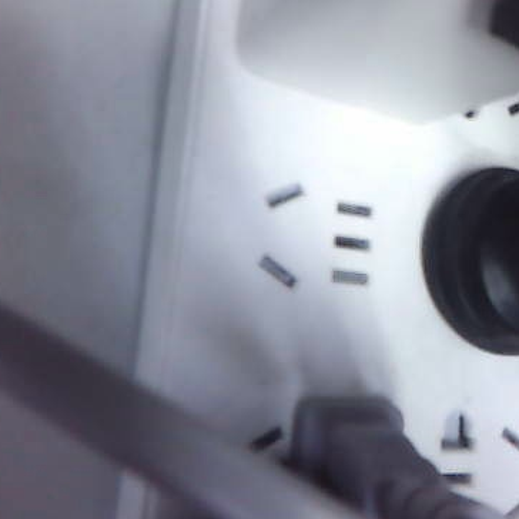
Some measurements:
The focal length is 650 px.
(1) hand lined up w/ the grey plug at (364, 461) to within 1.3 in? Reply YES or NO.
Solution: YES
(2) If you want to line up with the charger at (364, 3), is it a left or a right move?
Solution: Confirmed: right.
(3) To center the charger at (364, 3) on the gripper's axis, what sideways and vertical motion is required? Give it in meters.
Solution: The in-plane displacement from the gripper axis to the charger at (364, 3) amounts to 0.013 m right and 0.061 m up.
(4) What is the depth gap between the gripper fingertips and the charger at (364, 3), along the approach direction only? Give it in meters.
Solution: 0.021 m.
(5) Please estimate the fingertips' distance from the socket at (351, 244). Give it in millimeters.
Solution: Approximately 39 mm.
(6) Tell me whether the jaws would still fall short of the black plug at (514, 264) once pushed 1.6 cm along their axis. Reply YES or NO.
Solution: YES
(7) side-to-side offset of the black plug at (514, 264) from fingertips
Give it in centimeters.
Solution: 4.1 cm right to line up with the black plug at (514, 264).
